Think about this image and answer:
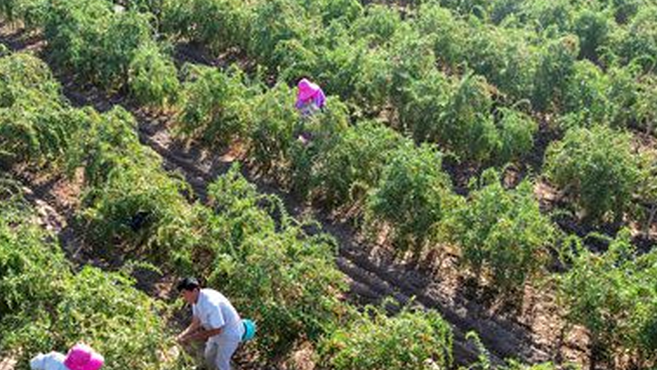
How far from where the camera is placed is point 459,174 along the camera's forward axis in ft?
44.1

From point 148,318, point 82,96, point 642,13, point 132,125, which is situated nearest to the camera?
point 148,318

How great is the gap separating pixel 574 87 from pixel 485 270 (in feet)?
14.3

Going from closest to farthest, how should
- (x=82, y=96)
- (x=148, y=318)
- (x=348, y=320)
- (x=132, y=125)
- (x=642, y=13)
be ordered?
(x=148, y=318)
(x=348, y=320)
(x=132, y=125)
(x=82, y=96)
(x=642, y=13)

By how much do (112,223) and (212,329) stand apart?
2863mm

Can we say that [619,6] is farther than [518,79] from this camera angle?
Yes

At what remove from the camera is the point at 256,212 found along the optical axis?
10014mm

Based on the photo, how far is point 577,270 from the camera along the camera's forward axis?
31.4 feet

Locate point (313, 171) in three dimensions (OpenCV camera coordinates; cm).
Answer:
(-23, -19, 1188)

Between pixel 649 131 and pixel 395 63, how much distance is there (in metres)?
4.69

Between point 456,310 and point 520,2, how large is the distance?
949cm

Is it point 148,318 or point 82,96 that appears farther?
point 82,96

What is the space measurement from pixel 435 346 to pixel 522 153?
20.9 feet

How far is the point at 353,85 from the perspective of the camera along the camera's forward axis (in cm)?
1412

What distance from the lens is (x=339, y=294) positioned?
9.82m

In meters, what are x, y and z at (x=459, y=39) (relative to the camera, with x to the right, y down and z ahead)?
(2.35, -2.63, 15.65)

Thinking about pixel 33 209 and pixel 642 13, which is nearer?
pixel 33 209

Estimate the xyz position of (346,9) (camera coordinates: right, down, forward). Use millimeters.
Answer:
(325, -3459, 16858)

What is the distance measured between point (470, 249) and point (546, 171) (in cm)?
296

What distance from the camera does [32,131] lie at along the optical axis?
11512mm

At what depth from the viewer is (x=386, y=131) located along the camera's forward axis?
39.7 ft

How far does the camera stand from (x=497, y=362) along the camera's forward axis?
983 cm

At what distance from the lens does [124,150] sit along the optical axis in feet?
37.6
